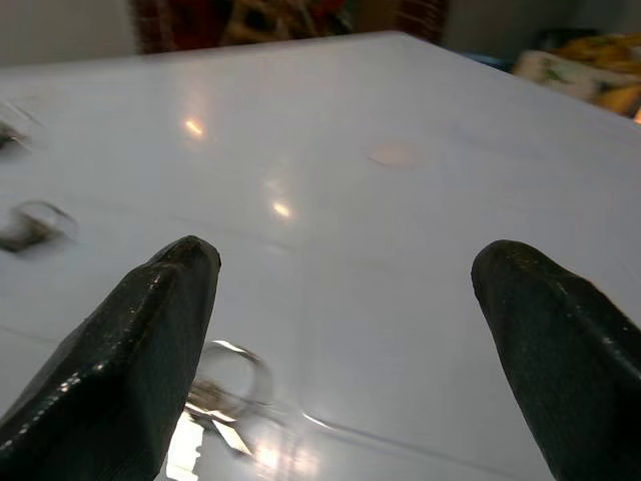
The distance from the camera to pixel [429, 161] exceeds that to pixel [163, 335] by 322 millimetres.
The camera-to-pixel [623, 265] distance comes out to 286 millimetres.
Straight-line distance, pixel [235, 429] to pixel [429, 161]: 300 millimetres.
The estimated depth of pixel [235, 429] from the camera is 179 millimetres.
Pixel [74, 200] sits 300 millimetres from the camera.
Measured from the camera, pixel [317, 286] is 252 millimetres away.
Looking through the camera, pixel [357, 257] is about 276 millimetres away.
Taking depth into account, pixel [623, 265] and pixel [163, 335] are 330 millimetres apart.
